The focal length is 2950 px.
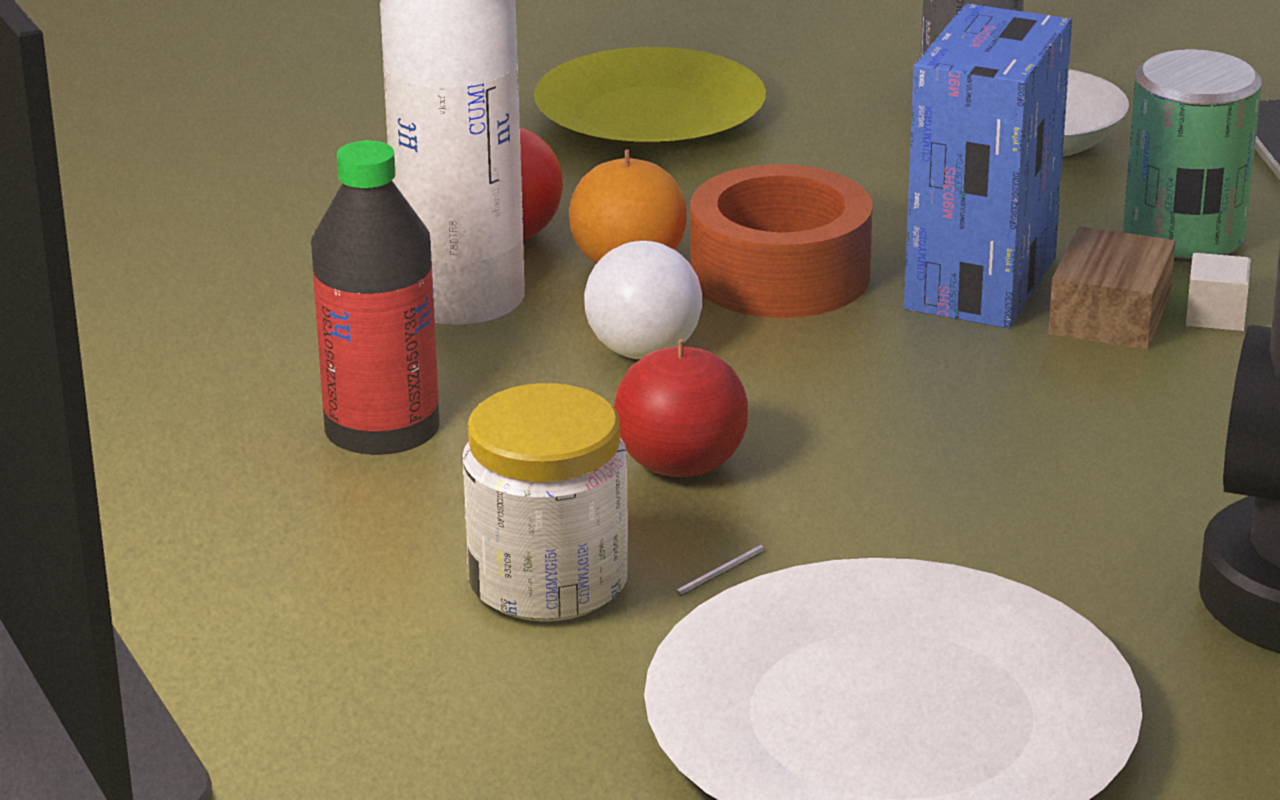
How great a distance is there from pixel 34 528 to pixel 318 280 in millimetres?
461

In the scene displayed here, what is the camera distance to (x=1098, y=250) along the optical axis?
5.630 ft

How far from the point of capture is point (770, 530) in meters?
1.52

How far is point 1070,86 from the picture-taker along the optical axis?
6.415ft

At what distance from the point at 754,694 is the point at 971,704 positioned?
10.2cm

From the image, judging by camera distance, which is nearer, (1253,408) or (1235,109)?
(1253,408)

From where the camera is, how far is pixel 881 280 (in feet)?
5.79

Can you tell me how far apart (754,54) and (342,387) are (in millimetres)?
586

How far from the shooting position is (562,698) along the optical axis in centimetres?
139.8

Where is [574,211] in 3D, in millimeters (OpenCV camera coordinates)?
(-39, -112, 1754)

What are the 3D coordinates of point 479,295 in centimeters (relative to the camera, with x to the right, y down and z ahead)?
(-9.3, -6.1, 171.4)

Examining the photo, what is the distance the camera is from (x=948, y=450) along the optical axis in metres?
1.59

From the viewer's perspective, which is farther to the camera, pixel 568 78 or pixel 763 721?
pixel 568 78

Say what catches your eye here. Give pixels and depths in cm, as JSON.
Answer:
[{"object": "jar", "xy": [546, 502], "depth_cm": 141.2}]

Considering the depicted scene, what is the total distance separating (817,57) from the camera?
2.05m

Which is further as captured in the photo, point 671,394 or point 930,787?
point 671,394

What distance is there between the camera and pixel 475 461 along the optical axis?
56.36 inches

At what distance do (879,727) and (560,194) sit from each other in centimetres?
53.4
